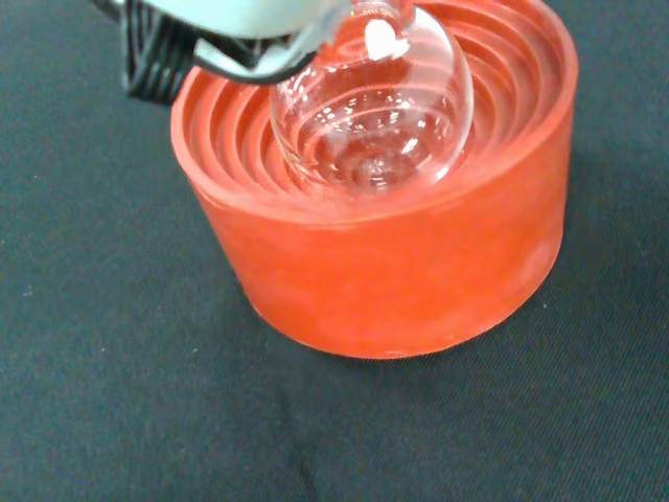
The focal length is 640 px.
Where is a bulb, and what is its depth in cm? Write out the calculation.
Pixel: (372, 119)
Endpoints: (271, 98), (473, 98)
Span in pixels = 473 - 271 = 202 px
Physical span ≈ 4.8 cm
Distance = focal length · physical span / span in pixels = 640 · 4.8 / 202 = 15.2 cm
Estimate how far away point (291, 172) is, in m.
0.159
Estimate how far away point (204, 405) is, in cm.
16.0
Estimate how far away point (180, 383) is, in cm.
16.5
